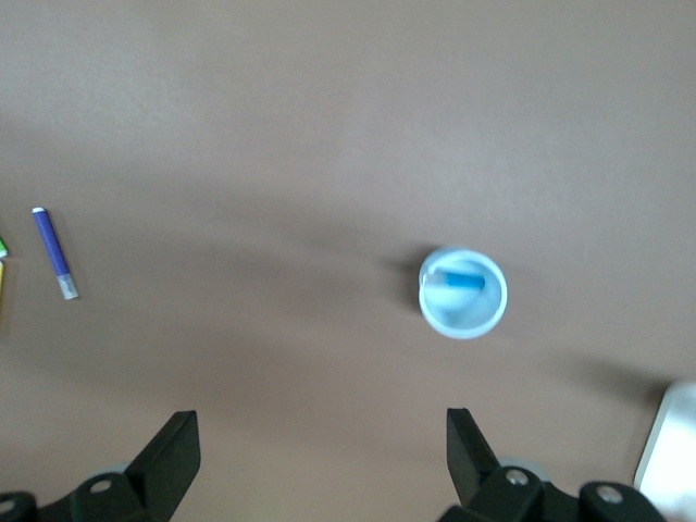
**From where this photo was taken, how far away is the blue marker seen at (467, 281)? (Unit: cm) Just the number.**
51.2

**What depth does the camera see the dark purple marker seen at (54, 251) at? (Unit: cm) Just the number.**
58.0

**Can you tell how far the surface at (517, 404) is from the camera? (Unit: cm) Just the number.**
54.8

